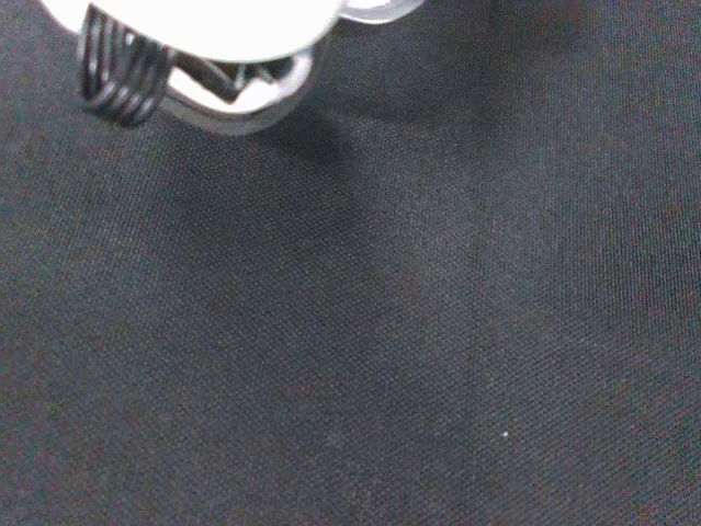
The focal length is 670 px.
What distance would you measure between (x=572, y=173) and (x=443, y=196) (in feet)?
0.093

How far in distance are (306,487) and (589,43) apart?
114 mm

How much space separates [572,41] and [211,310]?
100 millimetres

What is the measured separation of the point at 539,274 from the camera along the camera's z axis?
4.95 inches

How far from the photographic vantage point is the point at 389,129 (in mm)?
133

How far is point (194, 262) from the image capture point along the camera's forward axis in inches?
4.55

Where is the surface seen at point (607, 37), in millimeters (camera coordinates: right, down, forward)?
(58, -51, 153)

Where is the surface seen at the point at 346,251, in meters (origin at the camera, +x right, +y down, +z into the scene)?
(-0.001, -0.002, 0.121)

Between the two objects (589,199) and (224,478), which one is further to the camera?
(589,199)

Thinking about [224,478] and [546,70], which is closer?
[224,478]

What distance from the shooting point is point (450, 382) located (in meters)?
0.114

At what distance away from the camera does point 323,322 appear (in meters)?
0.115

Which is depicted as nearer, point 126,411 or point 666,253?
point 126,411

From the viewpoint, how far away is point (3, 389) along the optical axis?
0.103 meters

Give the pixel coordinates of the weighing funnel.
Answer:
(264,101)

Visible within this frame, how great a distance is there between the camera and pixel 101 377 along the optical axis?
0.105m

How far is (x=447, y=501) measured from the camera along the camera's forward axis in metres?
0.106
